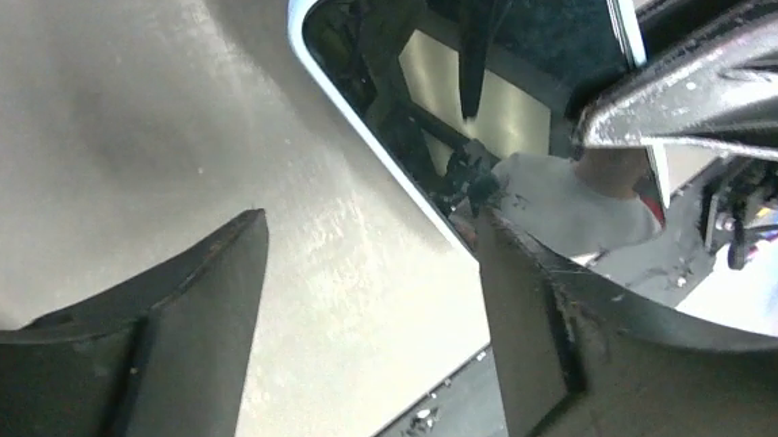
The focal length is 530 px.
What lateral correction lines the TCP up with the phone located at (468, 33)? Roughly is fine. 2 cm to the right
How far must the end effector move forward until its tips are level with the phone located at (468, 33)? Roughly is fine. roughly 2 cm
